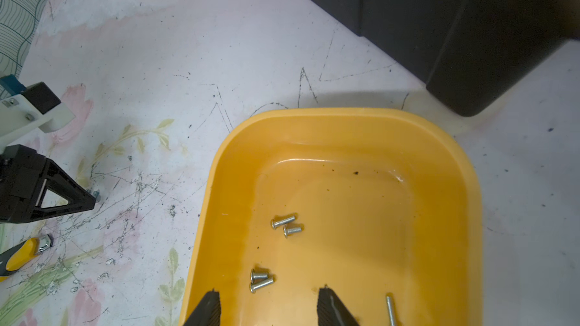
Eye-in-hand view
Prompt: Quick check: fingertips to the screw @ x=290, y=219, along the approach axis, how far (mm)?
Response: ~100 millimetres

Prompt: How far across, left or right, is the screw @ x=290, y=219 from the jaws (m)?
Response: Right by 0.021 metres

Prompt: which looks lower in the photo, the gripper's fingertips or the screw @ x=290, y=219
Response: The gripper's fingertips

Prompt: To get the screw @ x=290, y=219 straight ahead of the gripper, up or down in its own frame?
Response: Down

